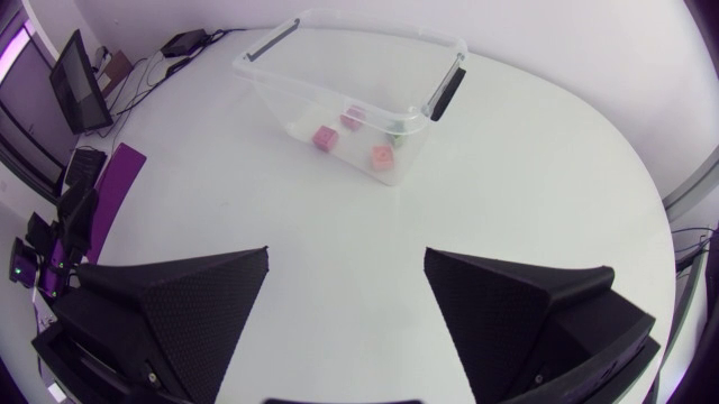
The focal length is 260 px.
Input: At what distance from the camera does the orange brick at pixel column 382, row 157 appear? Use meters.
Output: roughly 0.32 m
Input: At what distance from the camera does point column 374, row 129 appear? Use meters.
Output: roughly 0.27 m
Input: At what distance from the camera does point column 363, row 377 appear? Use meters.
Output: roughly 0.26 m
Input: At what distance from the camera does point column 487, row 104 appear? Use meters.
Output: roughly 0.43 m
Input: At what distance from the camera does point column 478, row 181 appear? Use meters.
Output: roughly 0.36 m
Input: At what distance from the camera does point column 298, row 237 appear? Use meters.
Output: roughly 0.36 m
